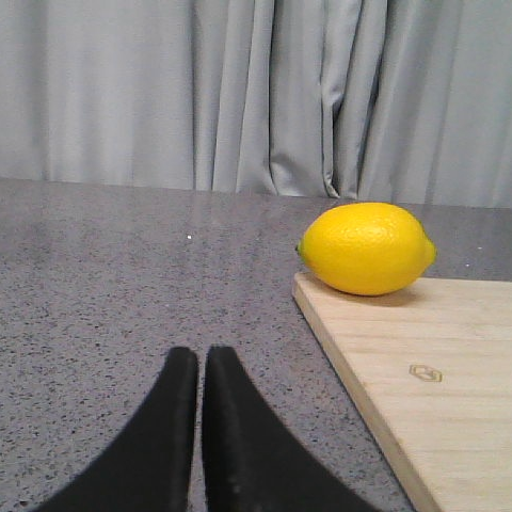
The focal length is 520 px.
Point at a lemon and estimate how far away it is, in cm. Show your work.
Location: (365, 248)
Opposite edges: (329, 210), (405, 286)
Size in pixels = √((405 − 329)² + (286 − 210)²) = 107 px
Physical size ≈ 7.3 cm
Depth = focal length × physical size ÷ size in pixels = 520 × 7.3 ÷ 107 = 35.5 cm
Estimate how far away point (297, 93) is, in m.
0.671
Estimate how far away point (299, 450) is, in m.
0.077
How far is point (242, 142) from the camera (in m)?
0.693
